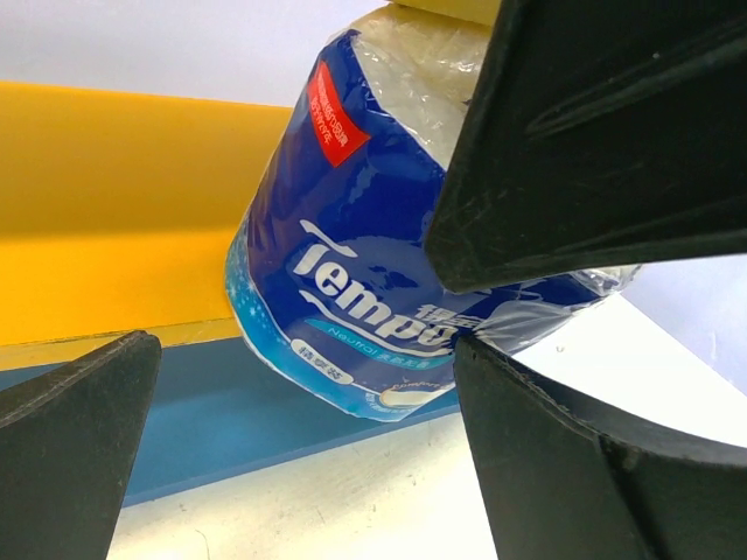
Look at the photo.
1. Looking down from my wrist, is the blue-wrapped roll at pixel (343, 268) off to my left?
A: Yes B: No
B
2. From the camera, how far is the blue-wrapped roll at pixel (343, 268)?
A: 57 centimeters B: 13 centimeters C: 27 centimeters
B
